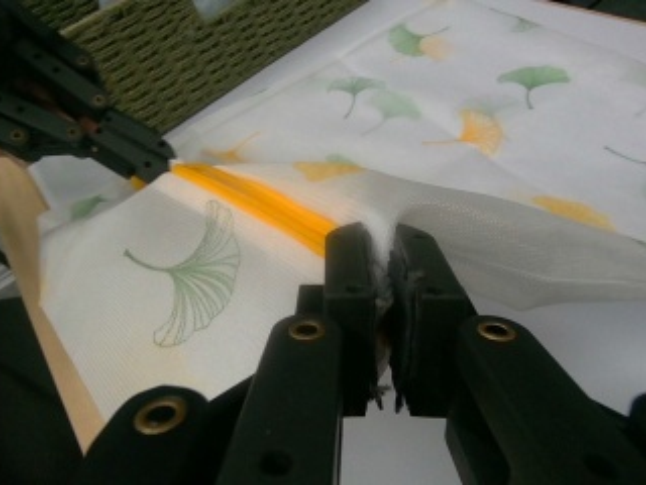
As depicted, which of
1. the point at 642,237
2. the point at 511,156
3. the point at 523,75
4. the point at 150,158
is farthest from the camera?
the point at 523,75

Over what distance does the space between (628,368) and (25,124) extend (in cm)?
31.9

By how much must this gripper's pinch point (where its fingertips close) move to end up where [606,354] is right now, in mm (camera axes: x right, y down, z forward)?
(138, 53, 114)

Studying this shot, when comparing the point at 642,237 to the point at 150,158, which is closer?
the point at 150,158

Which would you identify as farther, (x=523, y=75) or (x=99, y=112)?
(x=523, y=75)

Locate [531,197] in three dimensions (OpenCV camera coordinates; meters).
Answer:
(0.143, -0.031, 0.297)

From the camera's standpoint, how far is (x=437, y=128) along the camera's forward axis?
35.8cm

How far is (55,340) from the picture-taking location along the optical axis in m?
0.333

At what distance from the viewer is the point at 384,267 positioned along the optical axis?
10.2cm

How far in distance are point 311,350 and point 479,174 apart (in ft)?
0.934

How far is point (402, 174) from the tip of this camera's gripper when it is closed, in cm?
23.7

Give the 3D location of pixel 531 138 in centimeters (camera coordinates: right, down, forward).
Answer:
(15.9, -7.9, 32.9)

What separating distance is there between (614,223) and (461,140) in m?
0.125

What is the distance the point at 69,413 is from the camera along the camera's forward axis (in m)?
0.294

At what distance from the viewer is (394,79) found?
1.352ft

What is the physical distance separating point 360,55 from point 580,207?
272mm

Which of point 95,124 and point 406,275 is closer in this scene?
point 406,275

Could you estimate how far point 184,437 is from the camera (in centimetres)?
5.5

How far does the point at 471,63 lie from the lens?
401 millimetres

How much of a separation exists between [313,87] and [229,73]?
0.308ft

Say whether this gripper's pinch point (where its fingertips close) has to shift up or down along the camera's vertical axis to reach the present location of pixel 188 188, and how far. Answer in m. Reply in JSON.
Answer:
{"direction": "up", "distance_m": 0.031}

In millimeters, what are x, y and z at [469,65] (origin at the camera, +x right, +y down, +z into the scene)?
(135, -163, 401)

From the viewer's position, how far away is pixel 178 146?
427 millimetres

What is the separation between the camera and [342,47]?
0.469 metres

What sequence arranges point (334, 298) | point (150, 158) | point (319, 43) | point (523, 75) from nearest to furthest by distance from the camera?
point (334, 298) → point (150, 158) → point (523, 75) → point (319, 43)

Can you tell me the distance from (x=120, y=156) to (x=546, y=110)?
312 mm

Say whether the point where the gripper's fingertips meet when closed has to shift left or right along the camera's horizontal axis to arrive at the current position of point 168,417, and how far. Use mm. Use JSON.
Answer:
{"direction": "left", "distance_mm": 33}
